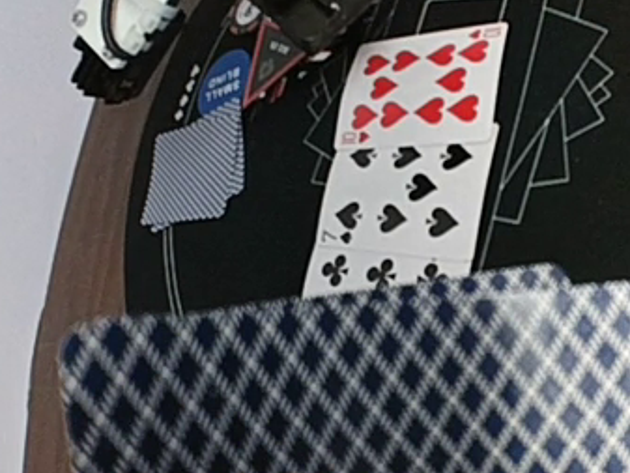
- The spot at pixel [548, 40] is it farther from camera than the spot at pixel [554, 328]?
1) Yes
2) No
- 1) Yes
- Could you work out the distance between the spot at pixel [255, 86] and the spot at pixel [548, 40]?
1) 0.165 m
2) 0.100 m
- 1) 0.165 m
- Checking: how far is the spot at pixel [421, 4] from the spot at pixel [619, 172]?
1) 0.144 m
2) 0.278 m
- 1) 0.144 m
- Find the distance between the spot at pixel [421, 4] and the camera.
1) 0.080 m
2) 0.305 m
3) 0.156 m
- 2) 0.305 m
- Estimate the camera's range to the spot at pixel [255, 86].
1) 0.347 m
2) 0.620 m
- 1) 0.347 m
